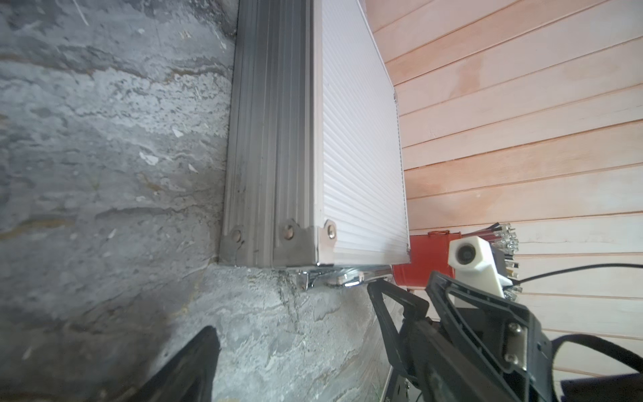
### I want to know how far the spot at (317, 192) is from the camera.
3.7 inches

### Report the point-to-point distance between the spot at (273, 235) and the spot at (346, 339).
7.2 inches

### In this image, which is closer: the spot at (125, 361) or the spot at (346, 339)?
the spot at (125, 361)

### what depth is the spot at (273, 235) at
3.9 inches

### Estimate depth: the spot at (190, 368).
2.8 inches

